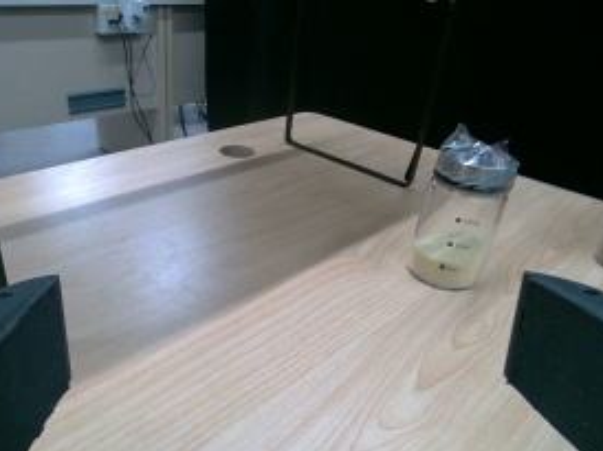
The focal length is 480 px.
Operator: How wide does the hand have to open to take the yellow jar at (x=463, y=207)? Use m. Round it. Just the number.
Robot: 0.07
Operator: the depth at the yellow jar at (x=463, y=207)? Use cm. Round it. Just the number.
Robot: 43
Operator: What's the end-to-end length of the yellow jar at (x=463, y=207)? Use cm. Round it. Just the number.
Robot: 14
